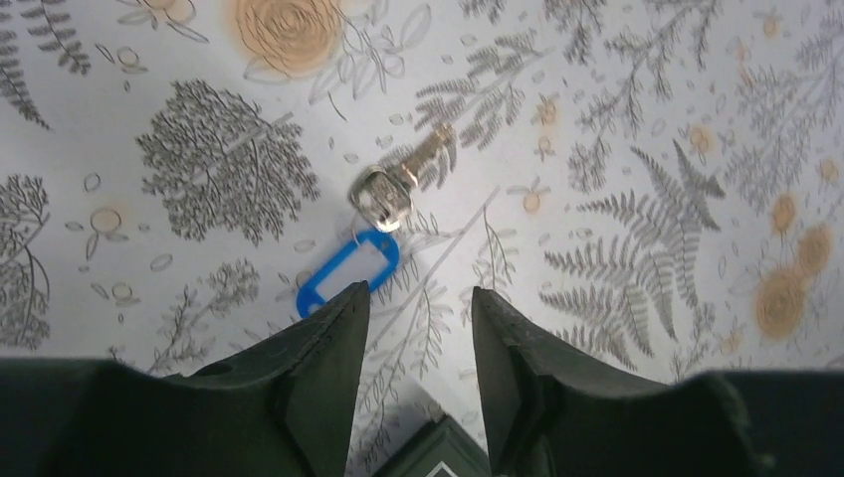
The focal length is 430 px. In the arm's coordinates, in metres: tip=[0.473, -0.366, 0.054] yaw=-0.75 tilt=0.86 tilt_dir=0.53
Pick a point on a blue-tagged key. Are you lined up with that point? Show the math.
Blue-tagged key: at (364, 260)
Spot straight below the gripper: (391, 281)
Offset right in the picture ≈ -0.012 m
Offset up in the picture ≈ 0.009 m
Picture right, in the arm's axes = (cos(yaw), sin(yaw)) = (cos(-0.75), sin(-0.75)) = (0.732, -0.682)
Picture up, in the arm's axes = (-sin(yaw), cos(yaw)) = (0.682, 0.732)
Move = offset right × picture right + offset up × picture up = -0.012 × (0.732, -0.682) + 0.009 × (0.682, 0.732) = (-0.003, 0.015) m
Target = tip + move = (0.473, -0.366) + (-0.003, 0.015) = (0.470, -0.351) m
Distance to move = √((-0.003)² + 0.015²) = 0.015 m
Lined up (within 0.02 m)? 0.015 < 0.02, so yes
